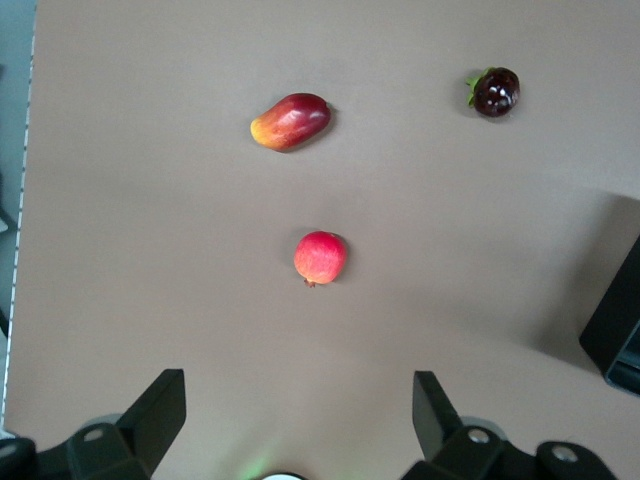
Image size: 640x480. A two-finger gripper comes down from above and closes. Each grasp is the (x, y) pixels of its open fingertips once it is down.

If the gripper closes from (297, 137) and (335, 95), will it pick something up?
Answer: No

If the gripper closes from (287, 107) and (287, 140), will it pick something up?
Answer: No

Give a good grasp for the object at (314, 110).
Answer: [[278, 97], [306, 149]]

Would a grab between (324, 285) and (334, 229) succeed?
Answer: Yes

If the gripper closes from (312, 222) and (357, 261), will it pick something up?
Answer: No

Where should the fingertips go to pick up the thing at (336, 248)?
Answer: [[299, 235], [342, 276]]

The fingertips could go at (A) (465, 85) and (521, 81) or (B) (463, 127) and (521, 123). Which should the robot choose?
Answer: A

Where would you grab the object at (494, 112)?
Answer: [[472, 71], [513, 117]]

